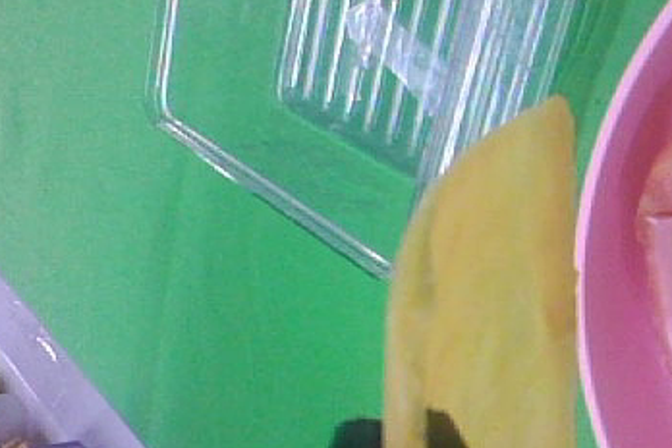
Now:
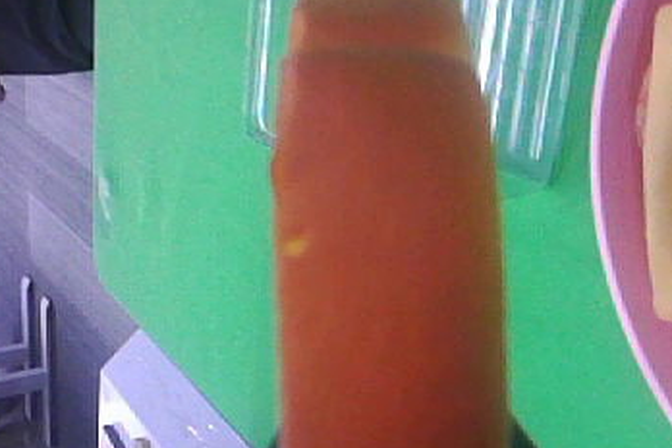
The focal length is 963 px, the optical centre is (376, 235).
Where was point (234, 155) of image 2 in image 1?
[118, 106]
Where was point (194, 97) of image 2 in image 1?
[69, 28]
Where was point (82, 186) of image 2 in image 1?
out of view
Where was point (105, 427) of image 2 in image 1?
out of view
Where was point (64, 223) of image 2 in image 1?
out of view
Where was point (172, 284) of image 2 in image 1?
[36, 233]
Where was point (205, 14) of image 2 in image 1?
out of view
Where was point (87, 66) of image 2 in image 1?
out of view
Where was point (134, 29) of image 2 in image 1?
out of view
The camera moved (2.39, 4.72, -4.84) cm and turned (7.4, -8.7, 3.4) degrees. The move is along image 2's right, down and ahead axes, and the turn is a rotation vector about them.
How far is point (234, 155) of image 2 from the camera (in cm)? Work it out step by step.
In image 1: (118, 106)
Lens distortion: small
Corrected for the turn = (118, 106) rotated by (-7.4, 8.7, -3.4) degrees = (268, 244)
Disparity in y = 244 - 155 = 89 px
Pixels from centre = 244 - 235 = 9 px
Depth = (focal length · move down - pixels from centre · move ahead) / disparity = (963 · 4.72 - 9 · (-4.84)) / 89 = (4545.36 - (-43.56)) / 89 = 4588.92 / 89 = 51.6 cm
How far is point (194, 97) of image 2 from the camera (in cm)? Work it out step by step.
In image 1: (69, 28)
Lens distortion: small
Corrected for the turn = (69, 28) rotated by (-7.4, 8.7, -3.4) degrees = (220, 174)
Disparity in y = 174 - 97 = 77 px
Pixels from centre = 174 - 235 = -61 px
Depth = (focal length · move down - pixels from centre · move ahead) / disparity = (963 · 4.72 - (-61) · (-4.84)) / 77 = (4545.36 - 295.24) / 77 = 4250.12 / 77 = 55.2 cm
